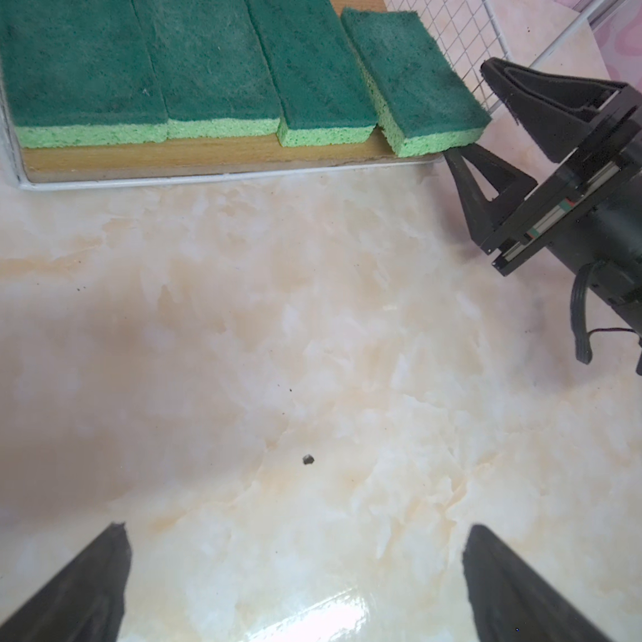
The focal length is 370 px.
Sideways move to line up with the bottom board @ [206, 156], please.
Left by 4.8 cm.
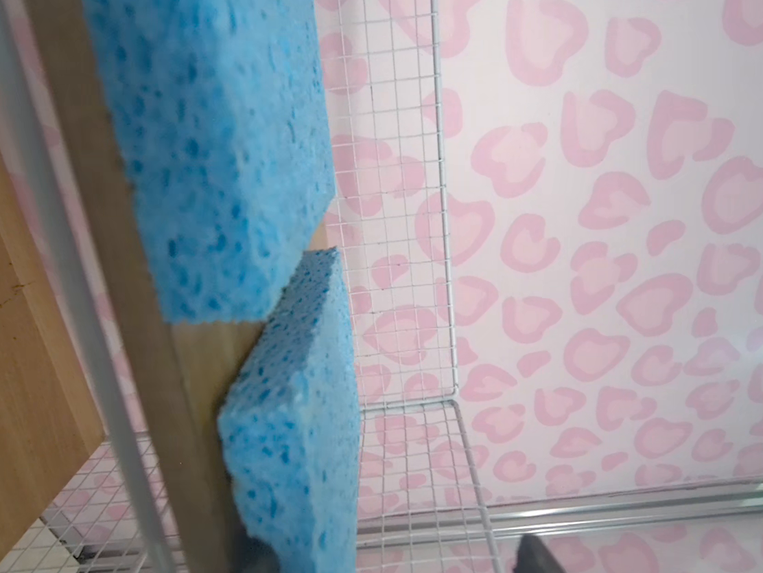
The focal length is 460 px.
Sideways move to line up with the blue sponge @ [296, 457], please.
Left by 1.6 cm.
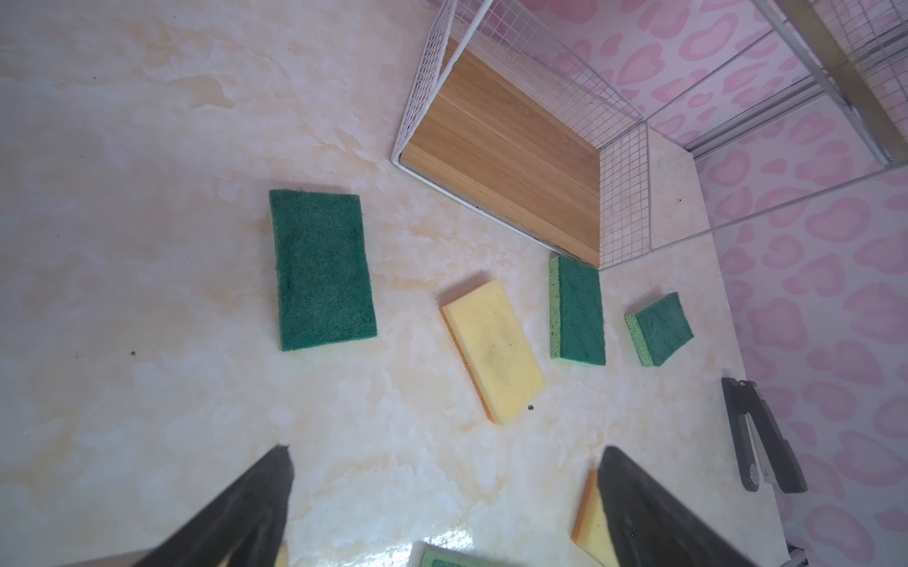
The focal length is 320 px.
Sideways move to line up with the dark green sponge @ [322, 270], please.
Left by 8.9 cm.
